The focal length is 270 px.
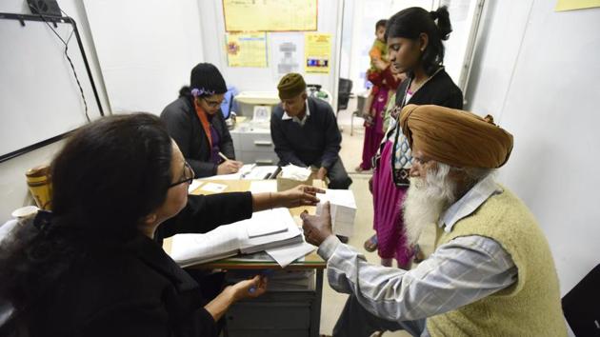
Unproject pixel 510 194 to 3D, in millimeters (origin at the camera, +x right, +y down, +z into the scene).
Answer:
(620, 77, 810)

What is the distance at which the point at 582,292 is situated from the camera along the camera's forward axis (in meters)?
0.86

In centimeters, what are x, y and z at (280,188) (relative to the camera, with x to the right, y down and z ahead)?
(-10, 10, 138)

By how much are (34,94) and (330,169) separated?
186 cm

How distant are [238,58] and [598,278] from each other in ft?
10.3

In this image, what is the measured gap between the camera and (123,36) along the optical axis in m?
1.87

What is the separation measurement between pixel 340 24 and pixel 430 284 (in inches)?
107

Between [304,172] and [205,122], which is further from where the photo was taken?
[205,122]

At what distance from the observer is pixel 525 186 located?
4.29 ft

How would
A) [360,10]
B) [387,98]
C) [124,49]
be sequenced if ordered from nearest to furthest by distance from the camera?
[124,49] < [387,98] < [360,10]

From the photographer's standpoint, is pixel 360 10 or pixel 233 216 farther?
pixel 360 10

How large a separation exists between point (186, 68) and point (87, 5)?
1198 millimetres

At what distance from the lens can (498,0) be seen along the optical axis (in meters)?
1.72

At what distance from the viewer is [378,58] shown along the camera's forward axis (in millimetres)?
2768

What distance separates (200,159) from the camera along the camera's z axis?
6.82ft

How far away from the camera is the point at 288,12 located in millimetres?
2803

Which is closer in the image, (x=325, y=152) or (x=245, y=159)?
(x=325, y=152)

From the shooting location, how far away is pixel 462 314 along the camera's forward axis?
830 millimetres

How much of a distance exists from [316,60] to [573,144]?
2409mm

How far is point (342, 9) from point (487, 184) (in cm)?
250

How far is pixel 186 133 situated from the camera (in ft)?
6.25

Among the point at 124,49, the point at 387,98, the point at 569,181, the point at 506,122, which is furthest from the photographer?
the point at 387,98

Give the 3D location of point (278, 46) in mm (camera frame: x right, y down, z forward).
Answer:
(-231, -1319, 2957)
